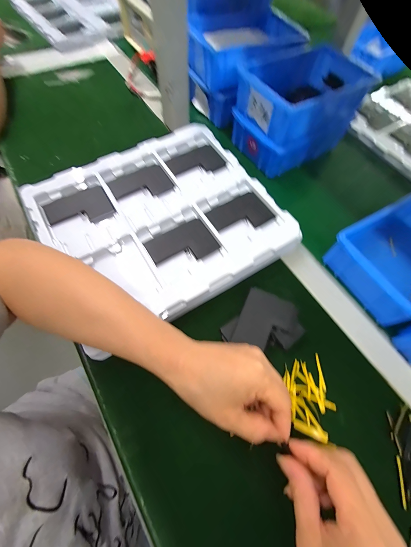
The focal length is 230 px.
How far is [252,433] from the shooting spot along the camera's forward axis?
0.646ft

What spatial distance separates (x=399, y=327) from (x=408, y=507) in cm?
18.5

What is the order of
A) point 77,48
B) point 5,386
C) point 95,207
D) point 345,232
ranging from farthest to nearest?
point 77,48 → point 5,386 → point 95,207 → point 345,232

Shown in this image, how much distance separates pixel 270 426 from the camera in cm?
20.3

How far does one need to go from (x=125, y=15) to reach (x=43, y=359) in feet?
2.655

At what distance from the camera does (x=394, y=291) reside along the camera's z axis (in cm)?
28.2

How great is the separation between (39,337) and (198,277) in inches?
17.49

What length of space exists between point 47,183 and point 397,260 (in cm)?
54.4

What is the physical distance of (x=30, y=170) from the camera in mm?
408

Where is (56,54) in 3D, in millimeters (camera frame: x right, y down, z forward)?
(-364, -533, 566)

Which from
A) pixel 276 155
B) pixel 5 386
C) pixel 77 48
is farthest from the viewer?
pixel 77 48

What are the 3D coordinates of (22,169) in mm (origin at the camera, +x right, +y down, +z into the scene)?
(-319, -182, 405)

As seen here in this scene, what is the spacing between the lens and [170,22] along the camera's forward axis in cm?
33.8

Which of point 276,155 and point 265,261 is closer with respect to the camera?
point 265,261

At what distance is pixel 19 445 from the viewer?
0.643 feet

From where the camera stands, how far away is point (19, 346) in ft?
1.641

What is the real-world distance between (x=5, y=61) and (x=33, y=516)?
83.2cm

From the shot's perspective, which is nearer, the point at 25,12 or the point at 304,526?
the point at 304,526

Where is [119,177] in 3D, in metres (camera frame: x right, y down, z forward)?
(-0.138, -0.155, 0.374)

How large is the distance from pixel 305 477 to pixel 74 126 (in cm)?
61.6

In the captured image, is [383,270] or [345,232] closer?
[345,232]

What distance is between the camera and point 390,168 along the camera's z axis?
0.463m

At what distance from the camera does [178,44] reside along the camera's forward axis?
360 mm
